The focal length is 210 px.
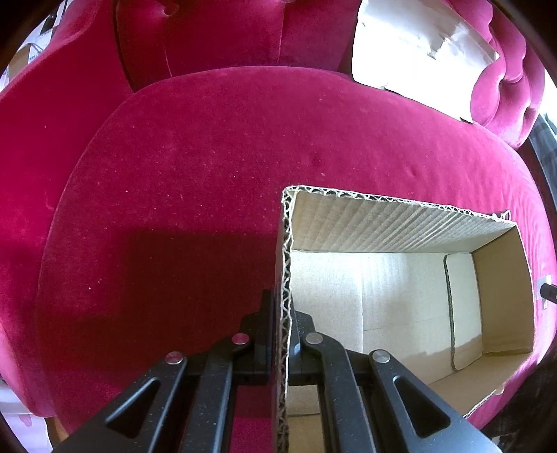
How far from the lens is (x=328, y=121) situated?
0.669 feet

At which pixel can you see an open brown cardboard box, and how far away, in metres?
(383,216), 0.112 metres

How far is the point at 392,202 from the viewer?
10.1cm

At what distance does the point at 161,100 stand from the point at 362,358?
1.118 ft

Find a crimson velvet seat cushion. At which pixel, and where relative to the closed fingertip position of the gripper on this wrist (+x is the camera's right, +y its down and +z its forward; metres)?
(195, 181), offset (-0.069, -0.080, 0.042)

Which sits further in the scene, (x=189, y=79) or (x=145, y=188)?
(x=189, y=79)

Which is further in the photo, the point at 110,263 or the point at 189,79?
the point at 189,79

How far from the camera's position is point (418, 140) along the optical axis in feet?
0.671

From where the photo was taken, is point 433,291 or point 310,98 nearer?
point 433,291

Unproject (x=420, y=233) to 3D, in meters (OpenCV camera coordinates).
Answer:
(0.103, 0.000, 0.127)

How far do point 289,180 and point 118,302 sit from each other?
0.177m

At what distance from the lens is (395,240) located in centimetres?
13.6

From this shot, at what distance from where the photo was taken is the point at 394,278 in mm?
147

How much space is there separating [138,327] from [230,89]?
0.282 meters

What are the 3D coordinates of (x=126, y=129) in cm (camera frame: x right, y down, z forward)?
(-19.4, -13.6, 20.4)

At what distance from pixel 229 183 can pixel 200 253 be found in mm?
63

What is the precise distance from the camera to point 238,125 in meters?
0.198

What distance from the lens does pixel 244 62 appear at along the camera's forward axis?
0.825 ft

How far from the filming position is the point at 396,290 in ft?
0.472
